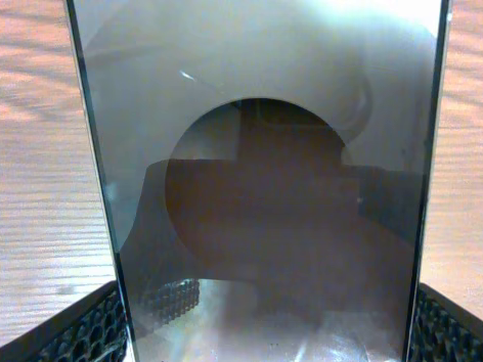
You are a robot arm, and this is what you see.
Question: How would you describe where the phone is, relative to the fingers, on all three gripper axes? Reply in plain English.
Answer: It needs 0.1 cm left, 5.5 cm up and 0.9 cm forward.

